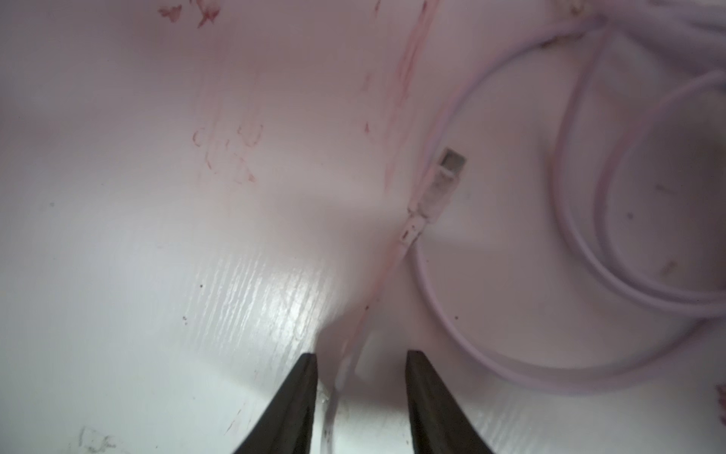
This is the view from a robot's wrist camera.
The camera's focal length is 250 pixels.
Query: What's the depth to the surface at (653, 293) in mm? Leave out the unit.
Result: 88
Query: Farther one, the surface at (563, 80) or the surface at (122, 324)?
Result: surface at (122, 324)
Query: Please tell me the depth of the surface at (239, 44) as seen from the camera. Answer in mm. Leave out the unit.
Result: 97
